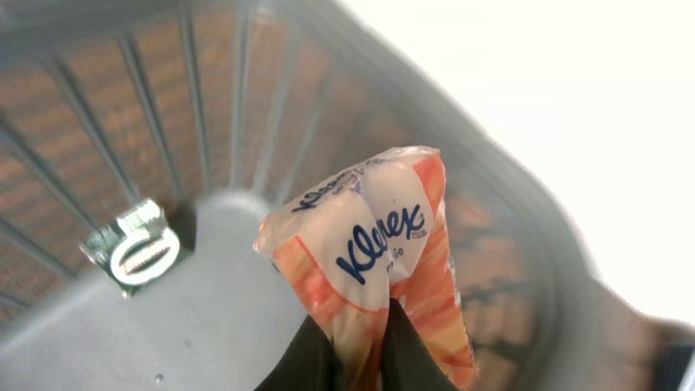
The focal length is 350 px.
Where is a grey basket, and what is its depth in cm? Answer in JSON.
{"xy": [209, 102], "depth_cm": 27.0}
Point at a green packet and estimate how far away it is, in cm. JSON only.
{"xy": [136, 248], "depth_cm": 29.5}
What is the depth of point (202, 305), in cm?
33.7
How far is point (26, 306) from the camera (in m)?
0.282
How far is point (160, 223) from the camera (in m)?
0.303
